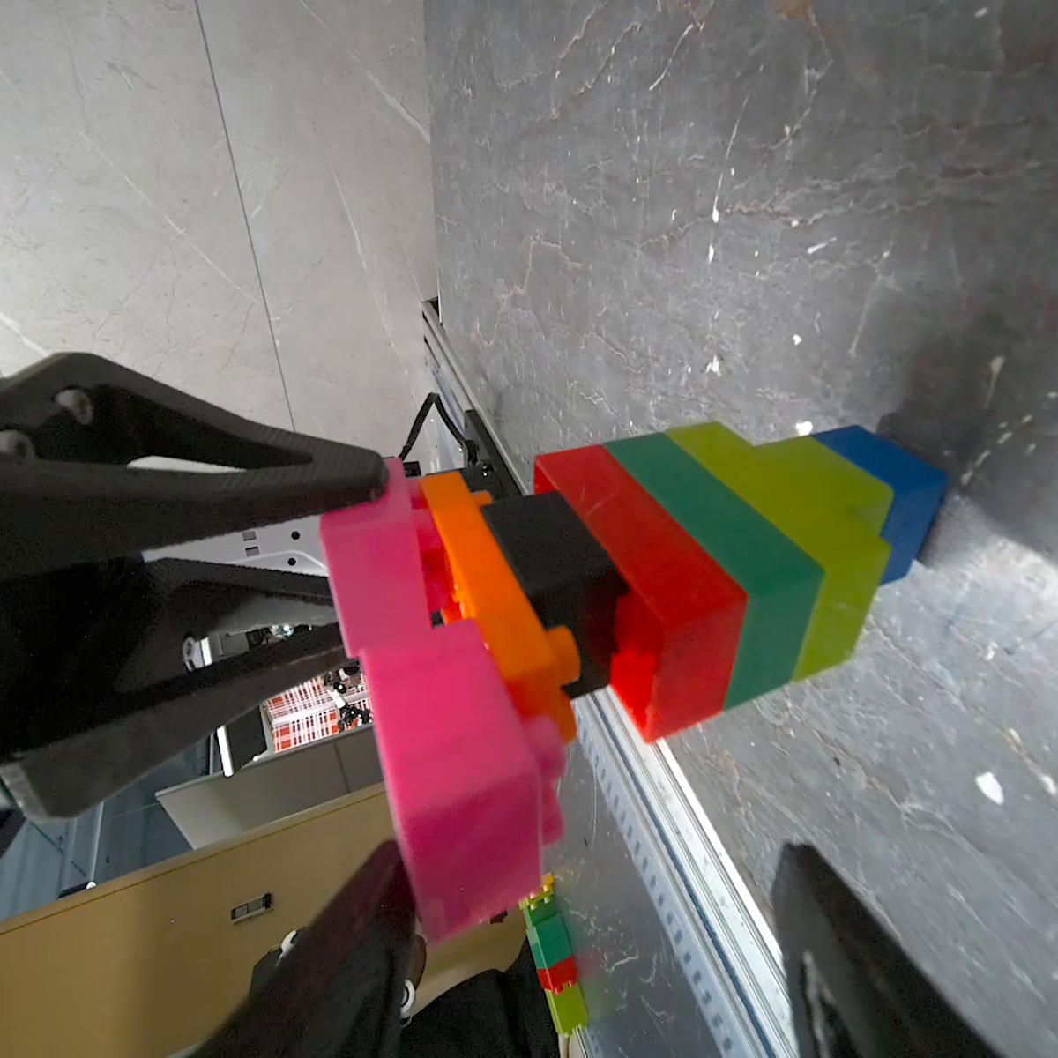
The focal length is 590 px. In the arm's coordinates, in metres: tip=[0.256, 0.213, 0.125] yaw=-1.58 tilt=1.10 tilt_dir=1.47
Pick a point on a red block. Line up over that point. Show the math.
Red block: at (684, 604)
Going straight down, the gripper lands at: (607, 869)
Error right in the image ≈ -0.026 m (measured in the arm's xy plane; from this camera angle, the point appears right of the landing spot)
Error up in the image ≈ 0.025 m
Image right, in the arm's axes = (cos(yaw), sin(yaw)) = (cos(-1.58), sin(-1.58)) = (-0.009, -1.000)
Image up, in the arm's axes = (-sin(yaw), cos(yaw)) = (1.000, -0.009)
Move = error right * image right + error up * image up = -0.026 * (-0.009, -1.000) + 0.025 * (1.000, -0.009) = (0.025, 0.026) m
Target = tip + move = (0.256, 0.213) + (0.025, 0.026) = (0.281, 0.239) m
Length of the move = sqrt(0.025^2 + 0.026^2) = 0.036 m
Lined up before the move (within 0.02 m)? 0.036 >= 0.02, so no
